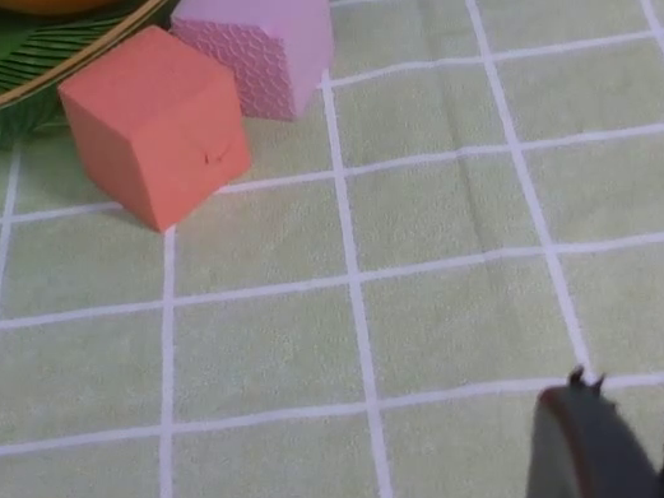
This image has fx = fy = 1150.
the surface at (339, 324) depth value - 11 in
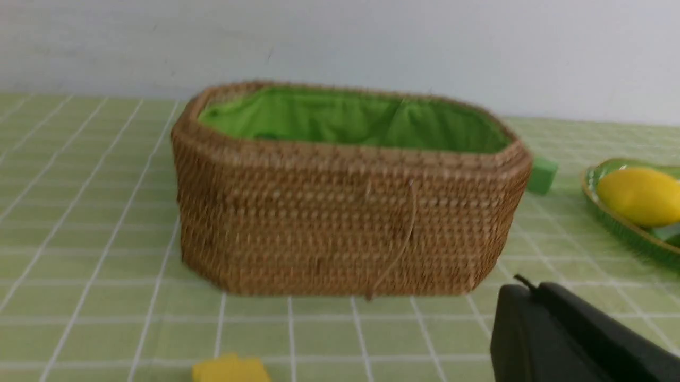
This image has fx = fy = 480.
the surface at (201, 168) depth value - 12 in
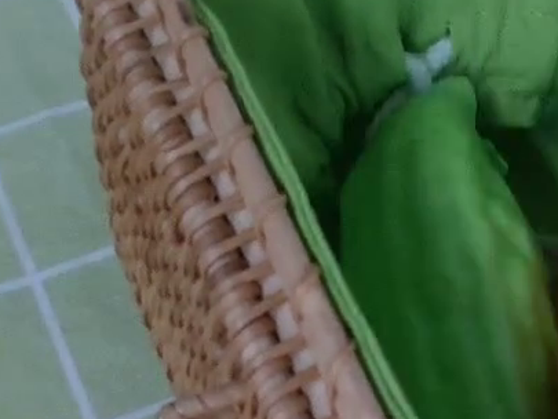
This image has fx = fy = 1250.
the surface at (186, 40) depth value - 9 in
